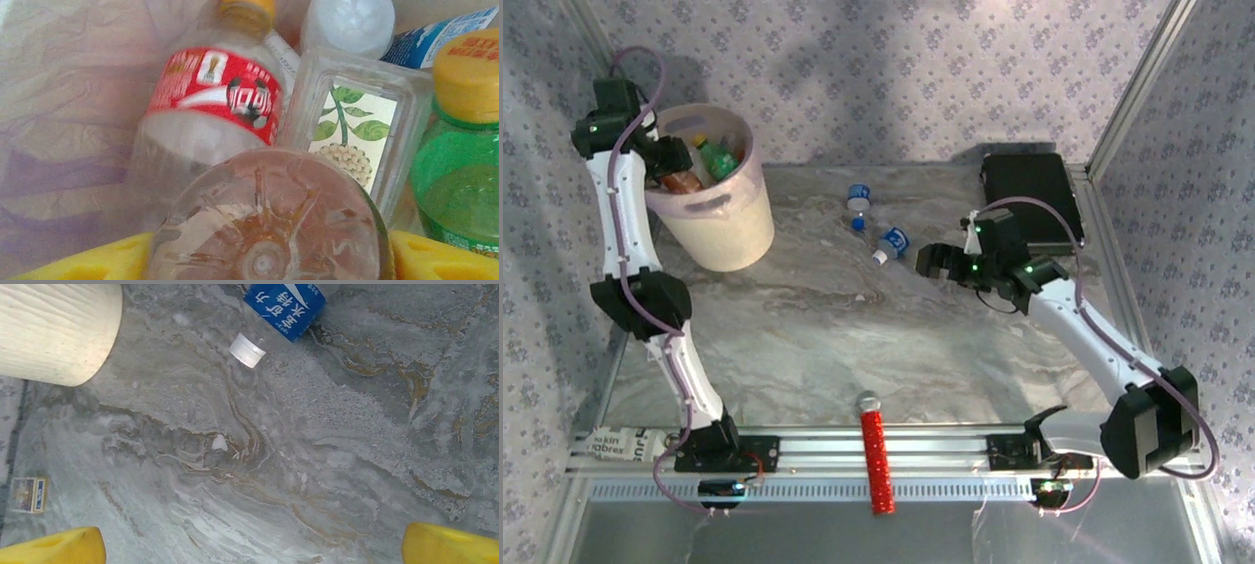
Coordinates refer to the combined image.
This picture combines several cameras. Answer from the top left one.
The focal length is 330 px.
Query: Where does the green bottle at x=470, y=179 sit, left or right, with respect to the gripper?
Result: Right.
Query: How far does the camera sit from the green bottle at x=470, y=179, in cm?
Result: 11.3 cm.
Query: How much up or down, in tool terms, separates the jaws' aim from the green bottle at x=470, y=179, in cm?
Result: 0.7 cm up.
